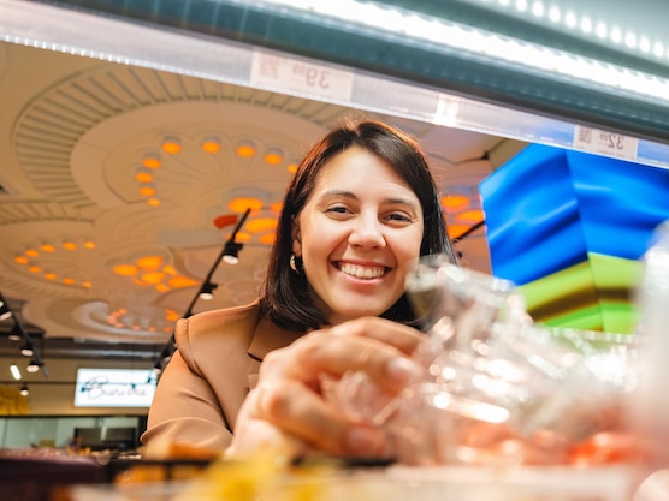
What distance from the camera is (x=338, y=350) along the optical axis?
491 mm

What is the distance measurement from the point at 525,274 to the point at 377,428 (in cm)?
111

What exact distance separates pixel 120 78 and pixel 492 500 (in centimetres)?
425

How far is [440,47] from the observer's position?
1.02m

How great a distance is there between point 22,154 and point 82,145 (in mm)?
593

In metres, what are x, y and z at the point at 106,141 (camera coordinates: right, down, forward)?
(-1.79, -0.86, 4.83)

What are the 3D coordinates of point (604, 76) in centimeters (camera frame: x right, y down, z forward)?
(49, -32, 113)

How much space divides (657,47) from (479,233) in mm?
5675

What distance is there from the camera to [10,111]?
4480 millimetres

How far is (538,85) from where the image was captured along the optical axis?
109 cm

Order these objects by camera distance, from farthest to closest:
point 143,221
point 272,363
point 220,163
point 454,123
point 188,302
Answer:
point 188,302, point 143,221, point 220,163, point 454,123, point 272,363

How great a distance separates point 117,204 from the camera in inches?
235

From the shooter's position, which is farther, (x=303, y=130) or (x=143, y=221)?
(x=143, y=221)

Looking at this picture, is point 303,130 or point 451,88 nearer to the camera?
point 451,88

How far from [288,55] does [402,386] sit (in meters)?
0.68

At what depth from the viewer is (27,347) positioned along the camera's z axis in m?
11.0

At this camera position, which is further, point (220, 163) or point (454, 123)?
point (220, 163)

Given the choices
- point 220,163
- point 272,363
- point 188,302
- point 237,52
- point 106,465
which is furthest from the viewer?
point 188,302

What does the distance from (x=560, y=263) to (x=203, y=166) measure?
427 cm

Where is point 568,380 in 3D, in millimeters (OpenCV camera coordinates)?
(158, 88, 420)

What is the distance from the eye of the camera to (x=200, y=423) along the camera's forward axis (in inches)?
39.5

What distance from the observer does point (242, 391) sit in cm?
113

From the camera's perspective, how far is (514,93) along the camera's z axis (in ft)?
3.58
